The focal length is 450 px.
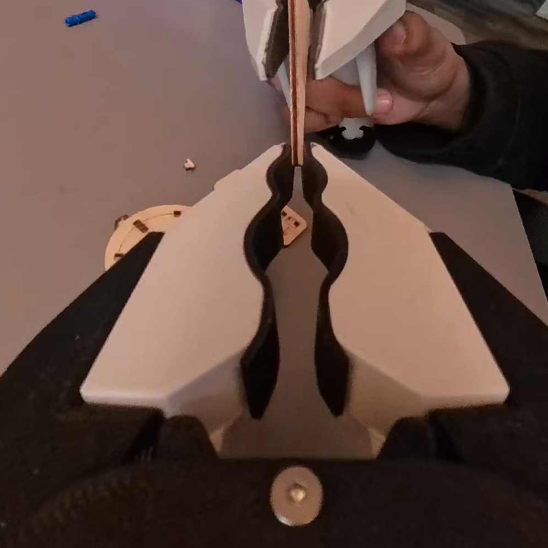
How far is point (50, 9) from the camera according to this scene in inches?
11.16

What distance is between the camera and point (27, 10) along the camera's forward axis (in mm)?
276

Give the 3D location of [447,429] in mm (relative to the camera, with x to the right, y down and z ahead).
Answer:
(24, 20, 64)

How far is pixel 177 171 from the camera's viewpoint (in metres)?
0.246

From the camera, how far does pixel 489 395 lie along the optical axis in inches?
2.64

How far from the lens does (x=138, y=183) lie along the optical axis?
234 mm

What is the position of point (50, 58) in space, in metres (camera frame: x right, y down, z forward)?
(-0.136, -0.133, 0.261)

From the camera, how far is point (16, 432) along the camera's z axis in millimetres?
67

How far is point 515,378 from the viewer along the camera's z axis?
0.069m

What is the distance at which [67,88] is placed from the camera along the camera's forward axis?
253mm

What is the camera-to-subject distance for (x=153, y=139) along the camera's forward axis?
0.829ft
